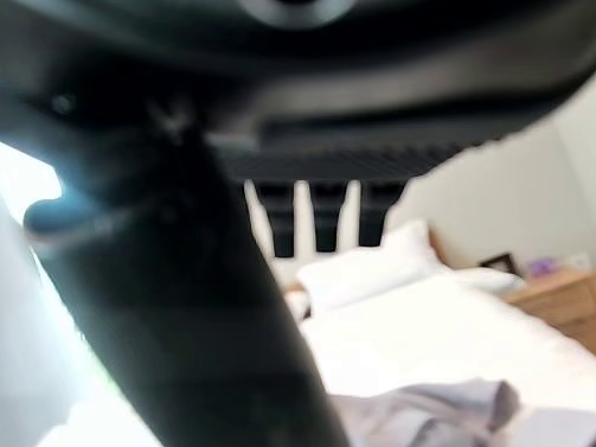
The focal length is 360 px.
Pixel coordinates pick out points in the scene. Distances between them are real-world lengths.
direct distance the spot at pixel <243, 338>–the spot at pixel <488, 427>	13 inches.
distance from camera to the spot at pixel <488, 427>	11 inches.
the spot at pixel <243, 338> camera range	2 inches.
